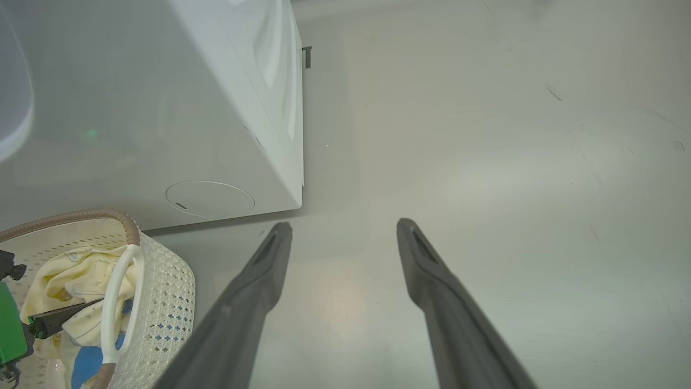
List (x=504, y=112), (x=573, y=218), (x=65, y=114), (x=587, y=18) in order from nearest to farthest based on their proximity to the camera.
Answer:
1. (x=65, y=114)
2. (x=573, y=218)
3. (x=504, y=112)
4. (x=587, y=18)

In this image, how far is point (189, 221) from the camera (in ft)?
1.25

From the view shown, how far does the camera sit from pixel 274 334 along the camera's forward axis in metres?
0.33

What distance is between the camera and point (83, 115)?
202 mm

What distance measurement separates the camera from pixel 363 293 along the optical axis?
34.1cm

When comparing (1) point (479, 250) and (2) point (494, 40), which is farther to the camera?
(2) point (494, 40)

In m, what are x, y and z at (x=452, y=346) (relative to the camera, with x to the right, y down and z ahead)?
(0.026, 0.037, 0.062)

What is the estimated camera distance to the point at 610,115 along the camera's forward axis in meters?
0.42

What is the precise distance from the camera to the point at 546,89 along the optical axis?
0.47 metres

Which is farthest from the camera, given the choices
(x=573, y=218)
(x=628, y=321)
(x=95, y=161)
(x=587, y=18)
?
(x=587, y=18)

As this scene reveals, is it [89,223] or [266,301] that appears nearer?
[266,301]

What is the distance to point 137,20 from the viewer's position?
5.84 inches

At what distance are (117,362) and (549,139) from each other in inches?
23.50

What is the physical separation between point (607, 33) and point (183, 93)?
774mm

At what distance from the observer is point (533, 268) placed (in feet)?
1.08

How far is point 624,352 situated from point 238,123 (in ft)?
1.53

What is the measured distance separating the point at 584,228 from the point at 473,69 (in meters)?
0.34

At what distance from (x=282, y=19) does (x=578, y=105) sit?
0.51 meters

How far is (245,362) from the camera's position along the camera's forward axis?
2.57 inches

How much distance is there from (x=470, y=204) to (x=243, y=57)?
0.34 m

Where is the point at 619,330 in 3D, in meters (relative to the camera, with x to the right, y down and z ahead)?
(0.314, 0.158, 0.287)

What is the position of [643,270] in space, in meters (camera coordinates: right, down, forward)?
(0.372, 0.098, 0.312)

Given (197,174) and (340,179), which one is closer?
(197,174)
